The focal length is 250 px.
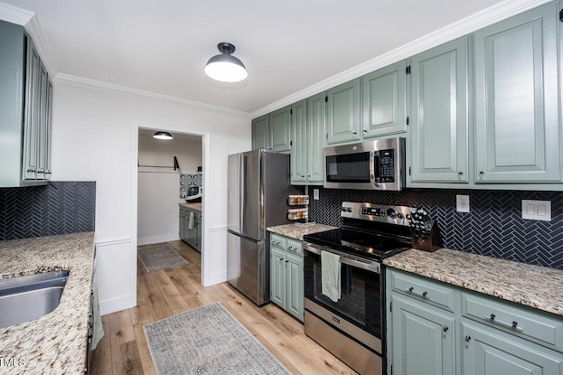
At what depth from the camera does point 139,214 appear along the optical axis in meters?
5.53

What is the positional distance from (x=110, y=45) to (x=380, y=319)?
2787 mm

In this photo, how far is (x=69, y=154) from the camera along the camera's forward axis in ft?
8.23

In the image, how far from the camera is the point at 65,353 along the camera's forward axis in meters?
0.76

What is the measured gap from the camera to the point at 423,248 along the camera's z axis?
1.83 m

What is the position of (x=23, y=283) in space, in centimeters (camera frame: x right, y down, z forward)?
(-146, 54, 144)

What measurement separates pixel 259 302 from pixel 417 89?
8.45ft

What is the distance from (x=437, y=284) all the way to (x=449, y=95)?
122 centimetres

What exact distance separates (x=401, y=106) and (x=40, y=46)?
2.70m

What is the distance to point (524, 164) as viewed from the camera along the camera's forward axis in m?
1.39

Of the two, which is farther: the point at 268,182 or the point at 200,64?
the point at 268,182

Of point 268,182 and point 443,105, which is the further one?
point 268,182

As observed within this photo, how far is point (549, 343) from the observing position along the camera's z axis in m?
1.09

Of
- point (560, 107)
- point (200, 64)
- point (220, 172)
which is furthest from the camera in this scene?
point (220, 172)

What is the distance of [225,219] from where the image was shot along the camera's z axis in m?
3.52

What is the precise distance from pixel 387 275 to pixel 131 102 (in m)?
3.06

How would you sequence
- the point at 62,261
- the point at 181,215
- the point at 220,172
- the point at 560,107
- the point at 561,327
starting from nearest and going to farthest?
the point at 561,327, the point at 560,107, the point at 62,261, the point at 220,172, the point at 181,215

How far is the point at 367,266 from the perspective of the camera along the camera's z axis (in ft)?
5.62

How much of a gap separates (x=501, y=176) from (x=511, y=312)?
2.46 ft

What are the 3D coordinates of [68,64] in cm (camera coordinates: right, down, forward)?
(-187, -108, 223)

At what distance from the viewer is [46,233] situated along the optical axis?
7.80 ft

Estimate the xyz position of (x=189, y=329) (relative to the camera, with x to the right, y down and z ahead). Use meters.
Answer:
(-0.88, 1.35, 2.41)

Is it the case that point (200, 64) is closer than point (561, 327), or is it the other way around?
point (561, 327)
